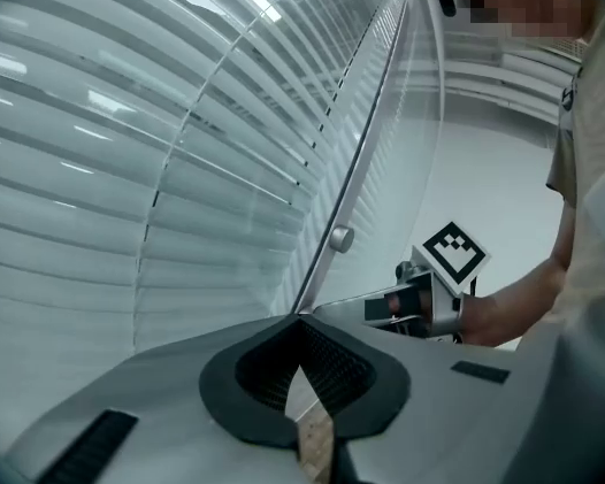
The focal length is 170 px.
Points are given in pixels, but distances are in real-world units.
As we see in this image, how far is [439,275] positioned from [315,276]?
17.1 cm

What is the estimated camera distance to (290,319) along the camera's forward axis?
9.9cm

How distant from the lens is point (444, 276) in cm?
13.3

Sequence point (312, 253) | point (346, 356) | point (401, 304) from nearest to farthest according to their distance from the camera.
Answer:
point (346, 356) → point (401, 304) → point (312, 253)

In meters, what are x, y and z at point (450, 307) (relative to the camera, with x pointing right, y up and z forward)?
(0.131, -0.060, 0.124)

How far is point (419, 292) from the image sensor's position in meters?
0.152

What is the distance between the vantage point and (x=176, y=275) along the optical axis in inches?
5.56

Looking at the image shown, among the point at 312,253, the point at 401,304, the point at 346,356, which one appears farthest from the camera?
the point at 312,253

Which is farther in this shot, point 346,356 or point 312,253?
point 312,253

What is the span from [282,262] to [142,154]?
0.660ft

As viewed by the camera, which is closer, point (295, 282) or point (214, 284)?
point (214, 284)

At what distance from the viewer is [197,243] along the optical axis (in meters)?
0.148

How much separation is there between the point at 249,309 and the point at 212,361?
182mm

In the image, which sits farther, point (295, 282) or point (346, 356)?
point (295, 282)

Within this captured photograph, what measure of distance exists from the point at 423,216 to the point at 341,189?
1.212 m

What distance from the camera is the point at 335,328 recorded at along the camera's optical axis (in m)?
0.087

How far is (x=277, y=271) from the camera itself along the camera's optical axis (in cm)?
24.4

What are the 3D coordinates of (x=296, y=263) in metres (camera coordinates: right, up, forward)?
(-0.009, -0.032, 0.253)

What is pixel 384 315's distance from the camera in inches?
5.92

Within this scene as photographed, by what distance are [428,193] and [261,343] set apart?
59.22 inches

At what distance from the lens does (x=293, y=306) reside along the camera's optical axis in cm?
25.3

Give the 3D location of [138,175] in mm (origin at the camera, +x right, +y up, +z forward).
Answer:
(-120, 47, 92)

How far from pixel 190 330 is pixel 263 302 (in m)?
0.105
